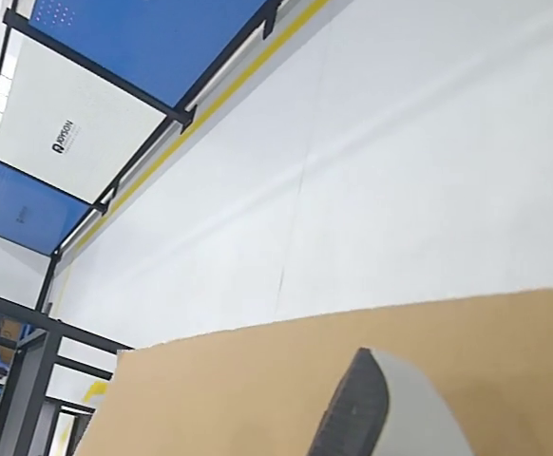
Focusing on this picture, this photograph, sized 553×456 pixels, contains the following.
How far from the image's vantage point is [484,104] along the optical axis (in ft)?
4.386

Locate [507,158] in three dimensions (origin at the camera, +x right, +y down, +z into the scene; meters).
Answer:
(0.487, -0.136, 1.202)

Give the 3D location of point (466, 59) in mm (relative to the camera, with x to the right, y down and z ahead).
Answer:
(477, -422, 1467)

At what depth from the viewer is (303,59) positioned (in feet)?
7.386

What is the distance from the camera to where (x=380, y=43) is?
6.029 ft

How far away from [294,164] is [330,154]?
7.50 inches

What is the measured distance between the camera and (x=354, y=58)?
191.6 cm

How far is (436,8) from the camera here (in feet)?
5.515

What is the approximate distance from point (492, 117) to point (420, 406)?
131.8cm

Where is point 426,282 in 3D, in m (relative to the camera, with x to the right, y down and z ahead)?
(0.337, 0.139, 1.190)

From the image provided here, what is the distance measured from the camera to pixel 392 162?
1491 millimetres

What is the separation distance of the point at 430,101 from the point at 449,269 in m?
0.546

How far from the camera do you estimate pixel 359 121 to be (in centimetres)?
171.1

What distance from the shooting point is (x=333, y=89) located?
1.940 metres

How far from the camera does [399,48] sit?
1731 mm

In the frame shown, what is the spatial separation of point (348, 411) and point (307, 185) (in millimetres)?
1696
